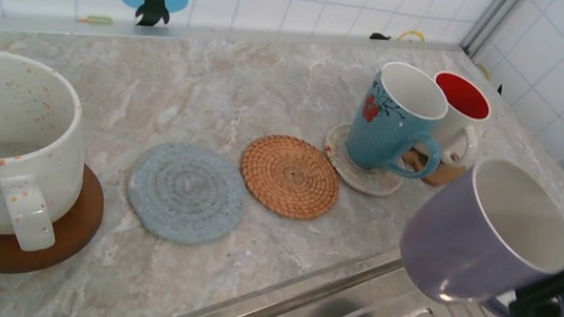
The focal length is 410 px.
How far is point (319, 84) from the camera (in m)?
0.553
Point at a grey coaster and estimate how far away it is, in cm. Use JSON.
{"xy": [186, 191], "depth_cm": 37.2}
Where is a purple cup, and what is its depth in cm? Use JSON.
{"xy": [472, 235], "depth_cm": 25.7}
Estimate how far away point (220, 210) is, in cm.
37.5
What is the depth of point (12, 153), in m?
0.324
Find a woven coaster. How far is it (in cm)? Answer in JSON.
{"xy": [289, 175], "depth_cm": 43.3}
